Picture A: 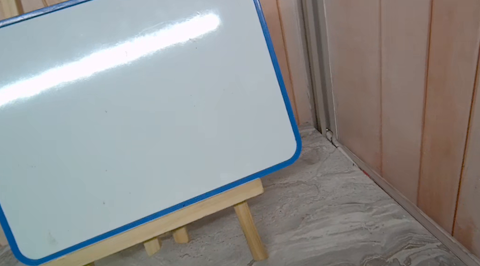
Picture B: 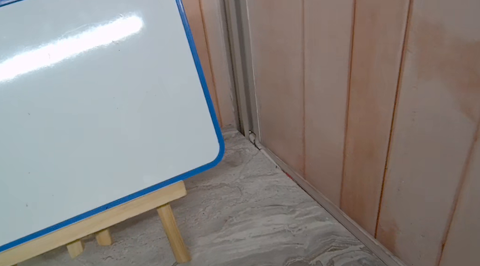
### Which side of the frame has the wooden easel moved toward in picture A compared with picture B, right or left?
right

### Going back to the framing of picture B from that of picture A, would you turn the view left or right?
right

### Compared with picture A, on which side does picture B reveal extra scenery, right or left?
right

